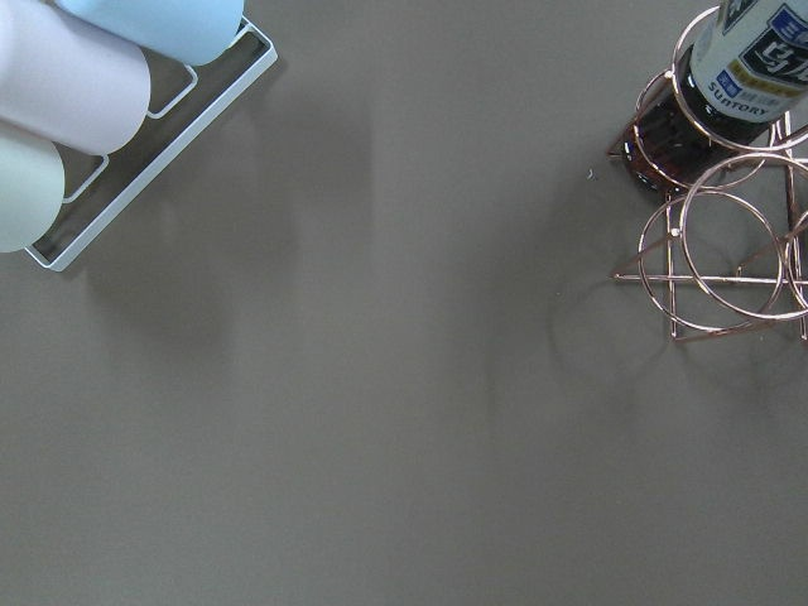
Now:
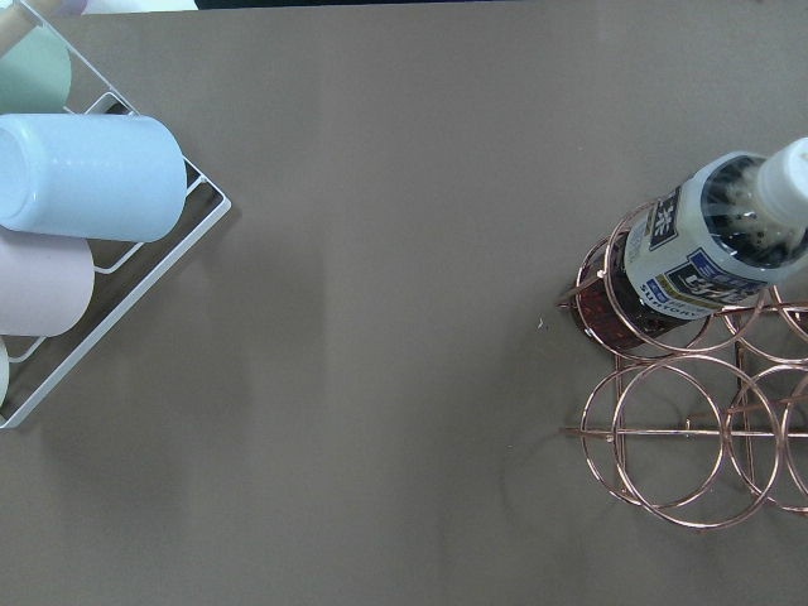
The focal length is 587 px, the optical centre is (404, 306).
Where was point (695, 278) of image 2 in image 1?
[774, 46]
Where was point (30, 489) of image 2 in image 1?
[76, 332]
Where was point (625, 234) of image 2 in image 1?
[689, 48]
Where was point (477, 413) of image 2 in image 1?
[526, 261]
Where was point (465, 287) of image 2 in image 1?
[513, 138]
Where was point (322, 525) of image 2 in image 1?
[369, 368]
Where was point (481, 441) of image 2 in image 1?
[530, 288]
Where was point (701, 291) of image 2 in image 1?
[778, 65]
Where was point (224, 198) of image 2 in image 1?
[271, 47]
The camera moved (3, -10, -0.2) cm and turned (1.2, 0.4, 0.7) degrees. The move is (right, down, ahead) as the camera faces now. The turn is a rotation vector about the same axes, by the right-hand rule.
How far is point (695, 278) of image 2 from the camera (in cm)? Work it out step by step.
Same point in image 1: (774, 46)
Lens distortion: small
With the camera's turn undone = (774, 46) rotated by (-1.2, -0.4, -0.7) degrees = (762, 57)
Parallax in y = 57 - 278 = -221 px
Pixels from centre = 57 - 306 = -249 px
Depth = (focal length * move down - pixels from centre * move ahead) / parallax = (587 * (-10) - (-249) * (-0.2)) / (-221) = (-5870 - 49.8) / (-221) = -5919.8 / (-221) = 26.8 cm
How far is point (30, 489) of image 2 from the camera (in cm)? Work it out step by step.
Same point in image 1: (76, 332)
Lens distortion: small
With the camera's turn undone = (76, 332) rotated by (-1.2, -0.4, -0.7) degrees = (71, 349)
Parallax in y = 349 - 489 = -140 px
Pixels from centre = 349 - 306 = 43 px
Depth = (focal length * move down - pixels from centre * move ahead) / parallax = (587 * (-10) - 43 * (-0.2)) / (-140) = (-5870 - (-8.6)) / (-140) = -5861.4 / (-140) = 41.9 cm
